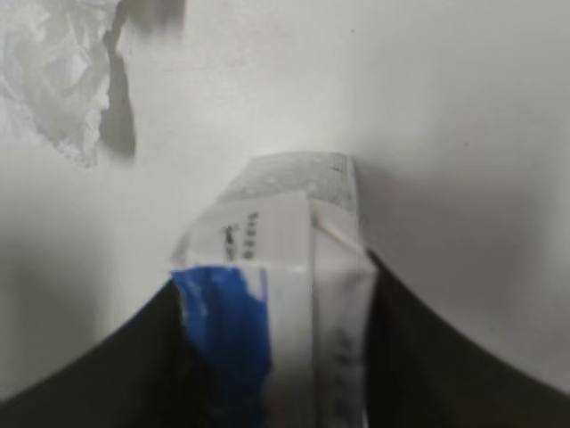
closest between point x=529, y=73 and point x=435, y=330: Point x=435, y=330
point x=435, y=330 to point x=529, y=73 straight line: 4 inches
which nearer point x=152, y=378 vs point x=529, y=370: Point x=152, y=378
